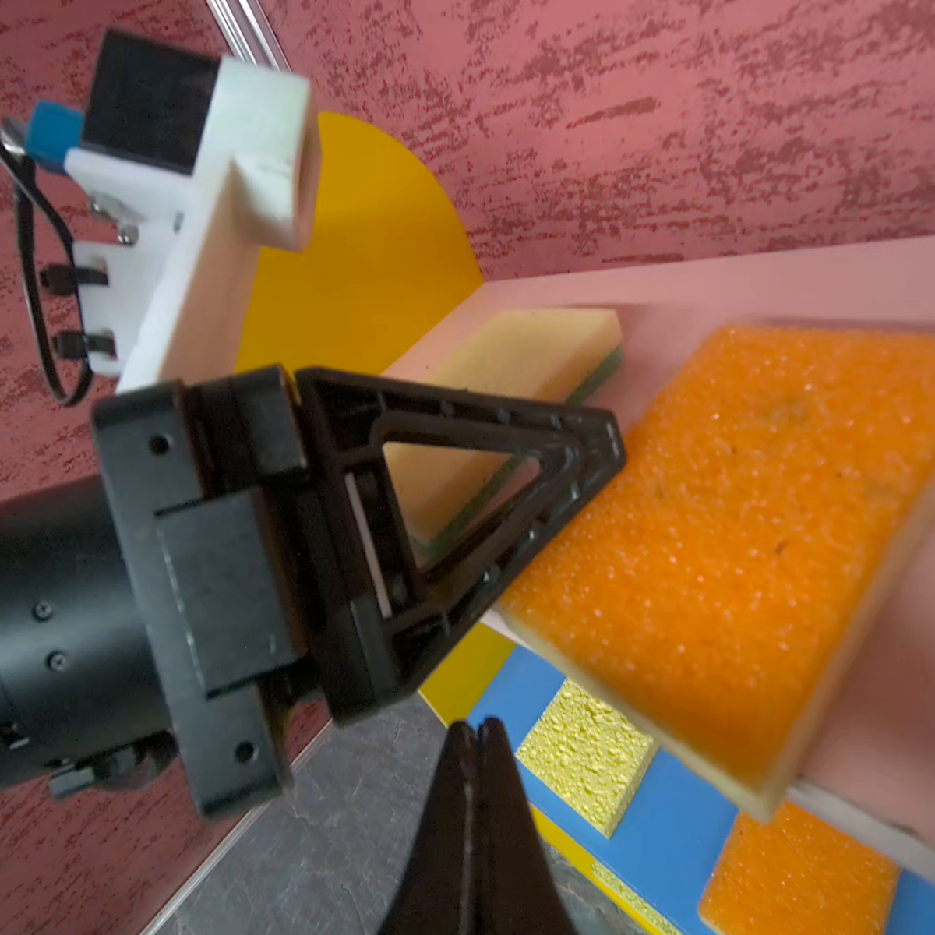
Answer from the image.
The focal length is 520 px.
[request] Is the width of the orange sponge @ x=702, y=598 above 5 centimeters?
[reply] yes
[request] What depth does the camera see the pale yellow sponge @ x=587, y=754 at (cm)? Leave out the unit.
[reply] 35.4
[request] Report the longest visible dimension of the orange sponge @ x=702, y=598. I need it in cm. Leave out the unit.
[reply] 11.3
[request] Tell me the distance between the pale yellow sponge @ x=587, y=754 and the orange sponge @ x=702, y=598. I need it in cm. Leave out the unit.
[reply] 29.3
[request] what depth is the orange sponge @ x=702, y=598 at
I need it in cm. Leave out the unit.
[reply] 11.1
